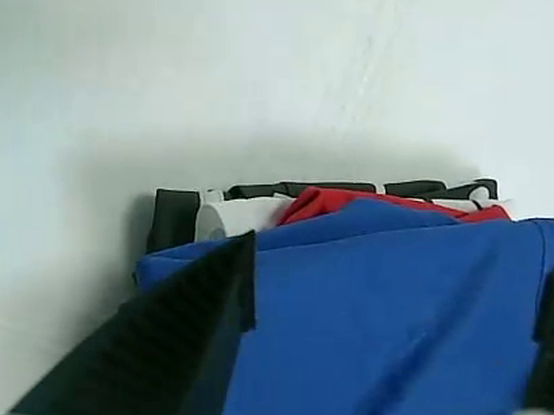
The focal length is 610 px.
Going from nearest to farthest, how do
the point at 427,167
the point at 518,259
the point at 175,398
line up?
the point at 175,398 < the point at 518,259 < the point at 427,167

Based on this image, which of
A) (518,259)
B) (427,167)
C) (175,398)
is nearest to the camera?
(175,398)

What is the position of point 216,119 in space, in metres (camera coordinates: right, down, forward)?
(-0.026, -0.038, 0.260)

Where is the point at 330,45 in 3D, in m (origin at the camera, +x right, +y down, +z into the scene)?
(0.025, -0.075, 0.277)

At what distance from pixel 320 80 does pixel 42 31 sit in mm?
118

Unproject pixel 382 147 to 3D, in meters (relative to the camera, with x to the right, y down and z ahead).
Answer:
(0.049, -0.028, 0.281)

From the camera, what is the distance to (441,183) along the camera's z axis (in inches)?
11.12

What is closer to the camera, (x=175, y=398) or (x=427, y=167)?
(x=175, y=398)

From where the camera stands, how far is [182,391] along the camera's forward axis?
0.091 meters

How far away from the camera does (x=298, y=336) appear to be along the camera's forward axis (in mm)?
189

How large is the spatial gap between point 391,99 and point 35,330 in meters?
0.181

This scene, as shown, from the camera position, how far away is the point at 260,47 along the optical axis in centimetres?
26.7

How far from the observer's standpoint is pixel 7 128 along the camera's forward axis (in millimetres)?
237

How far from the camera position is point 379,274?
202 mm

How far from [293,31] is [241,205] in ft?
0.303

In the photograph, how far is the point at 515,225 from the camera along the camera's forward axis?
0.748 ft

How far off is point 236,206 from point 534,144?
0.560 ft

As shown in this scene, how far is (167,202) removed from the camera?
23.6cm

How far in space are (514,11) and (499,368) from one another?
188mm

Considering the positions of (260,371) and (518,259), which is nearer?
(260,371)

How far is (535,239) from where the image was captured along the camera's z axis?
230 millimetres

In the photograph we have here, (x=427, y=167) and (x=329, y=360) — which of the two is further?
(x=427, y=167)

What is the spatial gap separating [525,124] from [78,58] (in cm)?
21.6
